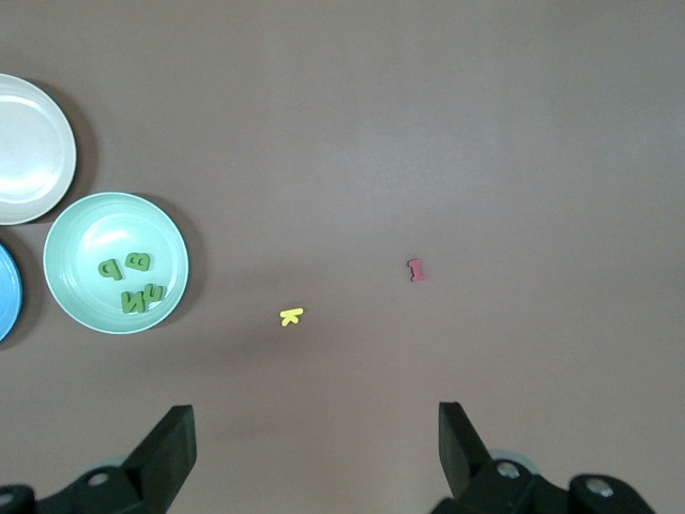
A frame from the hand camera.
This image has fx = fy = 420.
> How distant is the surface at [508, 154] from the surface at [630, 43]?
23.2cm or so.
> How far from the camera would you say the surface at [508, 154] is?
It's roughly 59.7cm from the lens.
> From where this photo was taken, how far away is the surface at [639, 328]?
It's about 63.3cm away.
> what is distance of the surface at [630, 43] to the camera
Close to 58.5cm.
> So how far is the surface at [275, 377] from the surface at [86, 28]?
It comes to 55.3cm.
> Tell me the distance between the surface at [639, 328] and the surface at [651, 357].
Looks like 5.2cm.
